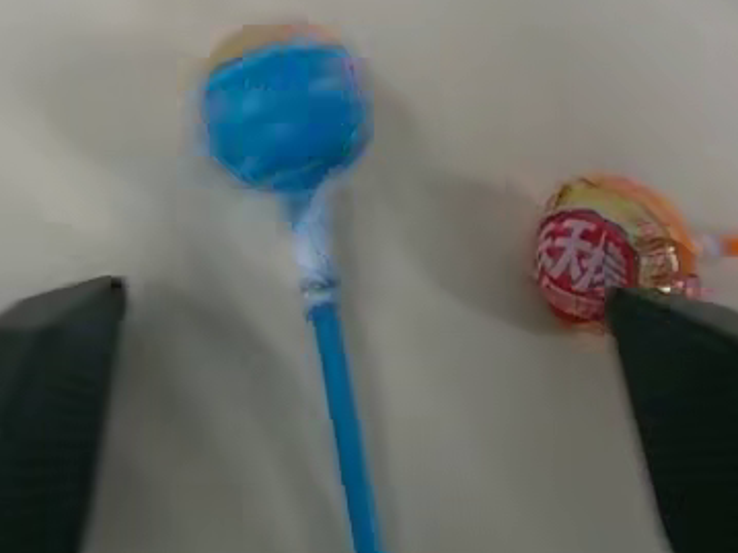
Depth reading at the surface at (541,235), in centimetres?
12.5 cm.
Depth reading at the surface at (54,163), in centimetres?
11.4 cm.
Depth reading at the surface at (619,247), in centimetres?
12.0 cm.
Depth reading at the surface at (101,196), in centimetres?
11.4 cm.
Depth reading at the surface at (525,183), in centimetres?
13.9 cm.
